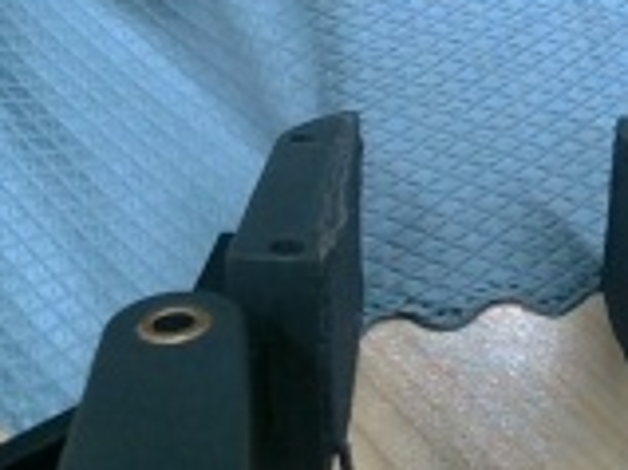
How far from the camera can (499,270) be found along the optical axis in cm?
10.9

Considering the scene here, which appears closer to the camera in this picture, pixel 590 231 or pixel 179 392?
pixel 179 392

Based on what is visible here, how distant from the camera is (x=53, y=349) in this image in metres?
0.107

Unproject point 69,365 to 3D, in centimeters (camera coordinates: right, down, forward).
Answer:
(-2.8, 1.5, 10.4)

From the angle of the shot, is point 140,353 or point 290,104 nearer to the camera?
point 140,353

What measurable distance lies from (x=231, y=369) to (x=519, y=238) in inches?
2.26

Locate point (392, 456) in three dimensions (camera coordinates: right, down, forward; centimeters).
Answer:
(1.0, 2.6, 10.2)

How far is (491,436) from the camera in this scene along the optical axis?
0.101 m

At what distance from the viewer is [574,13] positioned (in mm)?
126

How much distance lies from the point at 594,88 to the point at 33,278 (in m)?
0.081

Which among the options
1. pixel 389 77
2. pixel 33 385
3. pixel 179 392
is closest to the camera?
pixel 179 392

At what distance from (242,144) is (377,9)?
0.113 feet

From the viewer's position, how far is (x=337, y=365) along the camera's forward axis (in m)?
0.077

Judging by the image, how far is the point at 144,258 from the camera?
0.107 m

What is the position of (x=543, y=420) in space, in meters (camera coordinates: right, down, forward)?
(0.027, 0.022, 0.101)

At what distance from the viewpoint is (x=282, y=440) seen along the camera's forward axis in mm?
75

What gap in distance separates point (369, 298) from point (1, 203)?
0.051m

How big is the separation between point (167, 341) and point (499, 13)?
0.270 feet

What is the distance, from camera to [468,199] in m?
0.114

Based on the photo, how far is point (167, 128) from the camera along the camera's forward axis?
0.115 meters

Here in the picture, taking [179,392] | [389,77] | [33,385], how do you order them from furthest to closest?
[389,77], [33,385], [179,392]
